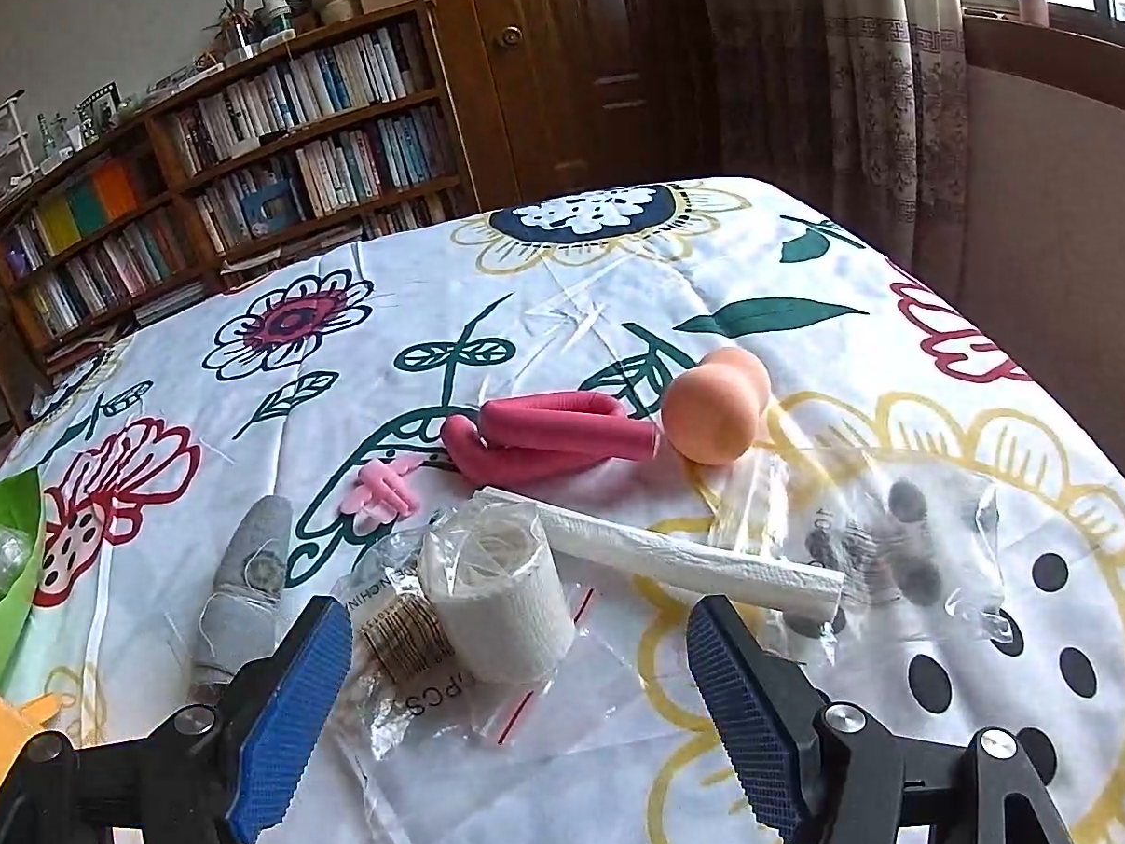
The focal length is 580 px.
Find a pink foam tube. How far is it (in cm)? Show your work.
Pixel: (583, 422)
Edge pixels: (480, 412), (657, 431)
Apparent size = sqrt((657 - 480)^2 + (431 - 412)^2) = 178 px
True size ≈ 7.1 cm
Distance from the camera = focal length * true size / apparent size = 580 * 7.1 / 178 = 23.1 cm
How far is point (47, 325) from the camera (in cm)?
145.0
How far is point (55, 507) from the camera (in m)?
0.296
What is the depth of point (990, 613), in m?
0.140
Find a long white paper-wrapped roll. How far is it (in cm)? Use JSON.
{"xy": [806, 591], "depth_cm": 15.1}
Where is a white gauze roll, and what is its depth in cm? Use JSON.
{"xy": [490, 583], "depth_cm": 14.2}
